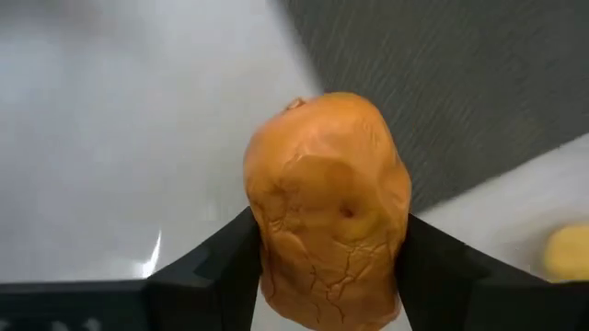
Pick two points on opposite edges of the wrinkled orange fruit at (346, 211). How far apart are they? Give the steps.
True size ≈ 4.3 cm
Endpoints: (252, 211), (409, 211)
Apparent size = 409 - 252 = 157 px
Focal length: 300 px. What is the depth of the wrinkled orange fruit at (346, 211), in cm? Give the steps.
Distance from the camera = focal length × true size / apparent size = 300 × 4.3 / 157 = 8.2 cm
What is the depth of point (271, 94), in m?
0.170
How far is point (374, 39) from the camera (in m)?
0.170
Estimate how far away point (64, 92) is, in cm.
16.4
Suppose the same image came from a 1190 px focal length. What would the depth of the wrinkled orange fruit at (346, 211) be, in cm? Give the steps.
Distance from the camera = focal length × true size / apparent size = 1190 × 4.3 / 157 = 32.6 cm
